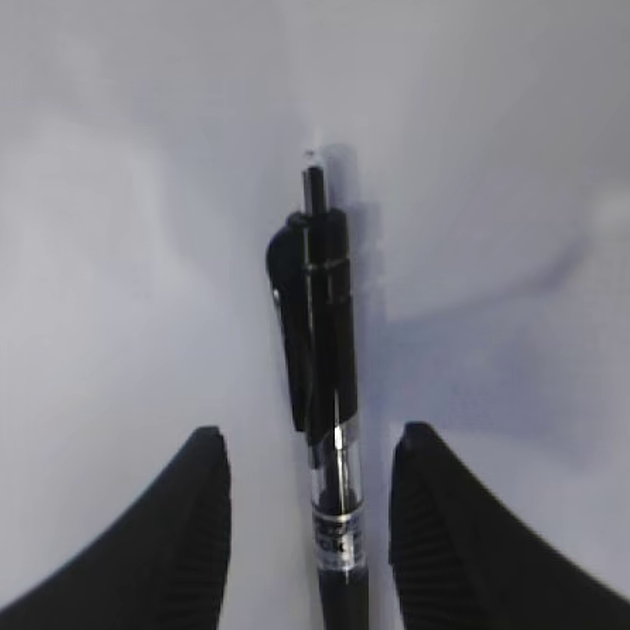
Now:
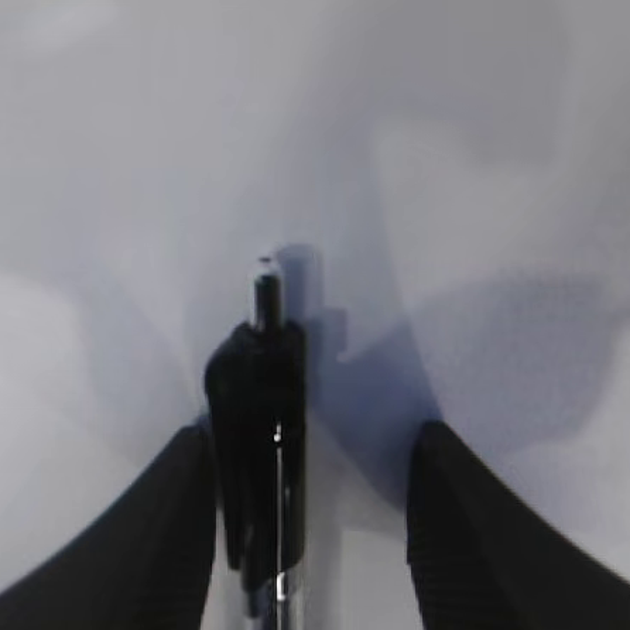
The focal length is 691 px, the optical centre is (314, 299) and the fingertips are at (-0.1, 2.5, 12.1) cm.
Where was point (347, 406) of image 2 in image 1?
[387, 293]
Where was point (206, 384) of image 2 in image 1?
[268, 266]
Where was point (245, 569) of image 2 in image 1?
[308, 427]
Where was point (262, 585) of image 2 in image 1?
[320, 440]
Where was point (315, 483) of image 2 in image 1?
[363, 351]
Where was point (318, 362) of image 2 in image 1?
[359, 245]
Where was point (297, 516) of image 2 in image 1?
[348, 371]
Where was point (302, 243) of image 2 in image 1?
[343, 144]
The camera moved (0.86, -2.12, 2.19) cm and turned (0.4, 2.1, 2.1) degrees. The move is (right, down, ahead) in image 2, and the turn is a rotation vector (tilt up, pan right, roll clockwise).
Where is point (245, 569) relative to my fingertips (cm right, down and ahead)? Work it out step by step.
Match in image 1: (308, 427)
Lens distortion: small
Without the rotation = (308, 427) rotated by (-0.4, -2.1, -2.1) degrees = (287, 433)
Disparity in y = 433 - 569 = -136 px
Pixels from centre = 433 - 299 = 134 px
Depth = (focal length * move down - pixels from centre * move ahead) / disparity = (691 * (-2.12) - 134 * 2.19) / (-136) = (-1464.92 - 293.46) / (-136) = -1758.38 / (-136) = 12.9 cm
Right of the camera = (x - centre x) * depth / focal length = (245 - 314) * 12.9 / 691 = -1.3 cm
Down from the camera = (y - centre y) * depth / focal length = (569 - 299) * 12.9 / 691 = 5.0 cm
Offset = (right, down, depth) - fingertips = (-1.3, 5.0, 12.9) - (-0.1, 2.5, 12.1) = (-1.2, 2.5, 0.8) cm
If I closed now, would that point be between the fingertips? no
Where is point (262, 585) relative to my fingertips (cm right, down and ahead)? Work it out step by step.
Match in image 1: (320, 440)
Lens distortion: small
Without the rotation = (320, 440) rotated by (-0.4, -2.1, -2.1) degrees = (300, 445)
Disparity in y = 445 - 585 = -140 px
Pixels from centre = 445 - 299 = 146 px
Depth = (focal length * move down - pixels from centre * move ahead) / disparity = (691 * (-2.12) - 146 * 2.19) / (-140) = (-1464.92 - 319.74) / (-140) = -1784.66 / (-140) = 12.7 cm
Right of the camera = (x - centre x) * depth / focal length = (262 - 314) * 12.7 / 691 = -1.0 cm
Down from the camera = (y - centre y) * depth / focal length = (585 - 299) * 12.7 / 691 = 5.3 cm
Offset = (right, down, depth) - fingertips = (-1.0, 5.3, 12.7) - (-0.1, 2.5, 12.1) = (-0.9, 2.8, 0.6) cm
If I closed now, would that point be between the fingertips? no
